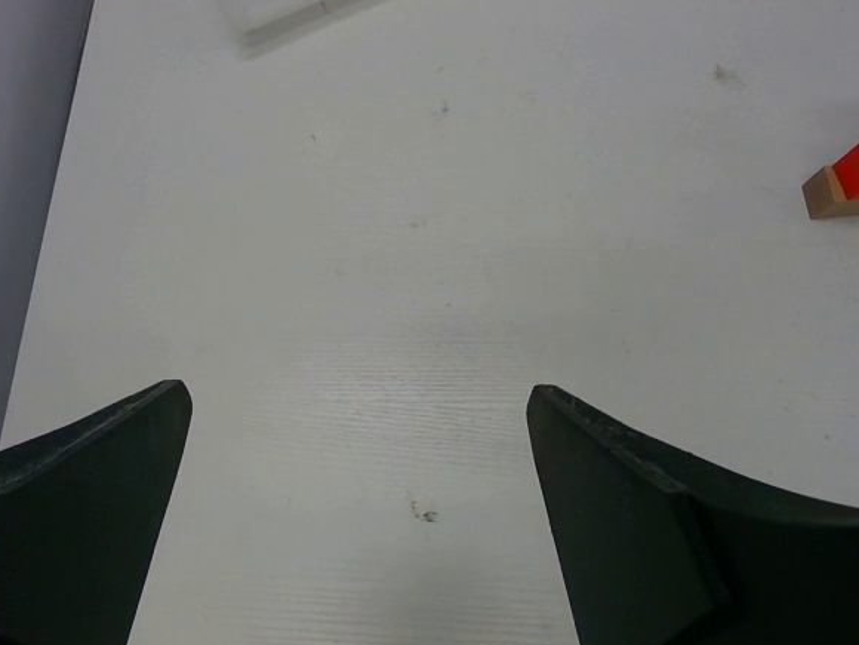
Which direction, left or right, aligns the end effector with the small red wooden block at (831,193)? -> Right
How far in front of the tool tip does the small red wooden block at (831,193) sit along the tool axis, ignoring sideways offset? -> 0.199 m
